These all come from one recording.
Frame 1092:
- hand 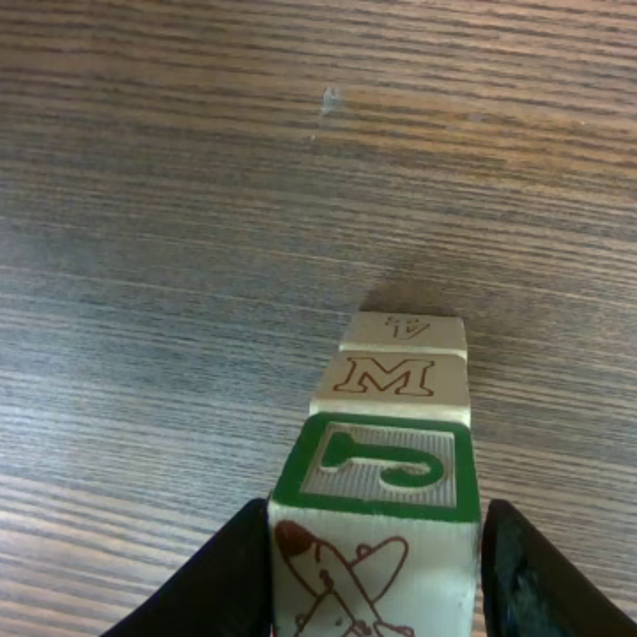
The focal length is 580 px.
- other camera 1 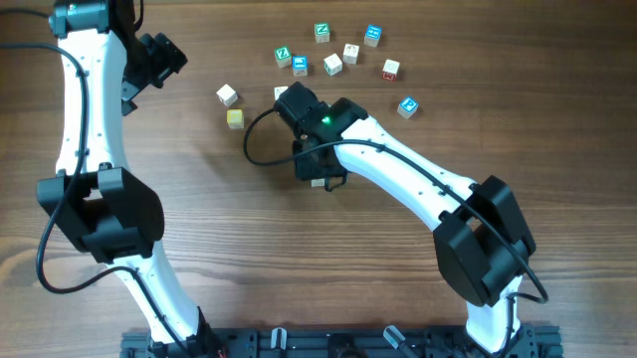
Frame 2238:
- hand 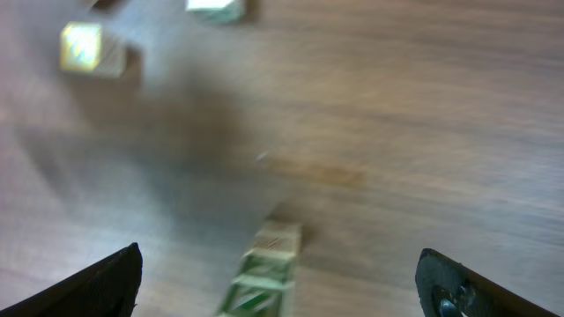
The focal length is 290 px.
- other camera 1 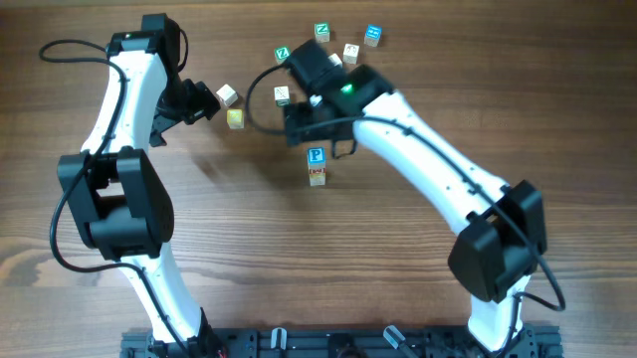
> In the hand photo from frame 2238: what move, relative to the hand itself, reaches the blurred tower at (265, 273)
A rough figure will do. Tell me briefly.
The move is 0.01 meters to the left, 0.06 meters down and 0.05 meters forward.
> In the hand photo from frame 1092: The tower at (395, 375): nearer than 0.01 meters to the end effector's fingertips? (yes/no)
no
